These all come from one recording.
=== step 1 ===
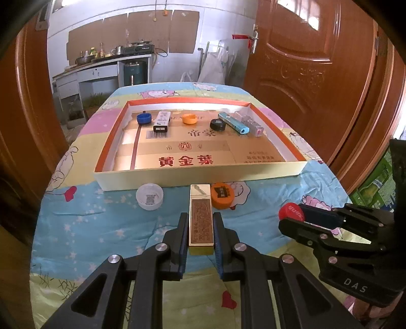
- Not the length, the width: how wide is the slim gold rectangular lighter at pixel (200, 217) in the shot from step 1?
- ~17 mm.
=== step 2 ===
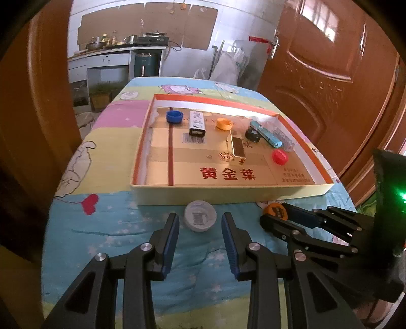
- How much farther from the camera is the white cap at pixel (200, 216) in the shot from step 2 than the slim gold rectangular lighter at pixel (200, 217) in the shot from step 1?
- 35 mm.
